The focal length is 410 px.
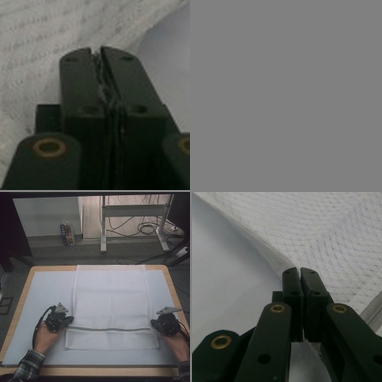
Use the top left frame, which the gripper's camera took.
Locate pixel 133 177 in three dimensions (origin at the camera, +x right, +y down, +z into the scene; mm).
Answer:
(7, 15, 79)

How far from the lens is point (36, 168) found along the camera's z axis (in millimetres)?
66

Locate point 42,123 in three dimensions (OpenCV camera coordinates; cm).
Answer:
(-1.1, 0.6, 8.6)

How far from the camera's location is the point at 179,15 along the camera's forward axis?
5.60 inches

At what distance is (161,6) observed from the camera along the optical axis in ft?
0.428

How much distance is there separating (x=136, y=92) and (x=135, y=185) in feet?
0.060

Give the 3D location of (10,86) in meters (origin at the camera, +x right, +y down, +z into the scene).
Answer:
(-0.026, -0.003, 0.121)

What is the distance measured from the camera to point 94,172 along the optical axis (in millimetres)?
80

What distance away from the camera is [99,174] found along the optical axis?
8.0cm

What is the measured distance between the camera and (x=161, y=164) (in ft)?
0.241

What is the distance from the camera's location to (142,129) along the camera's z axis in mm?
77

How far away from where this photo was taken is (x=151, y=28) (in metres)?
0.137

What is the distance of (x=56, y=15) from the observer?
0.444ft
